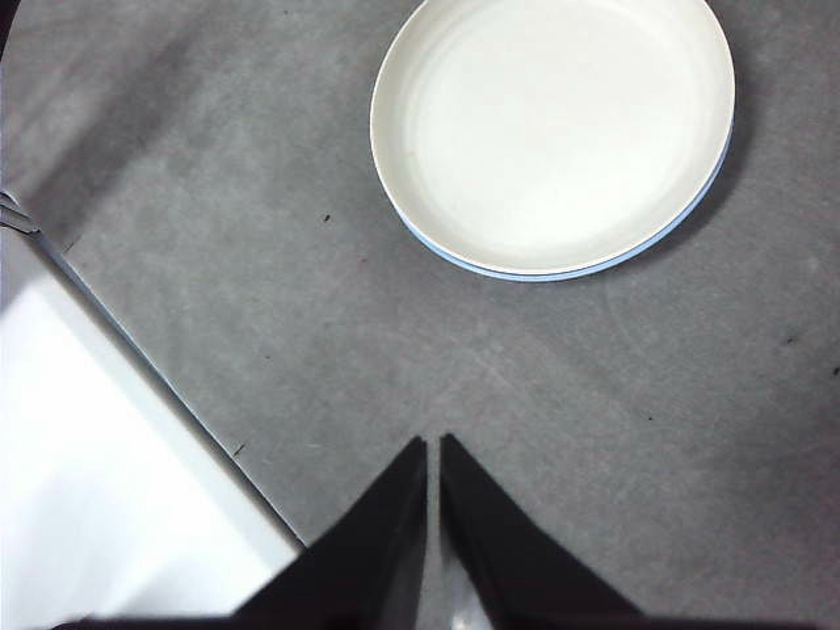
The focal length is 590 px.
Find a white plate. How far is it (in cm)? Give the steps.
Location: (549, 134)
Endpoints: (372, 140), (727, 140)
Apparent size = 727 - 372 = 355 px
True size ≈ 19.8 cm
Distance = focal length × true size / apparent size = 590 × 19.8 / 355 = 32.9 cm
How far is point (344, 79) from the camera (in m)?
0.42
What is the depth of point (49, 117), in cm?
49.4
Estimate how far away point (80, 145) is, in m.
0.47
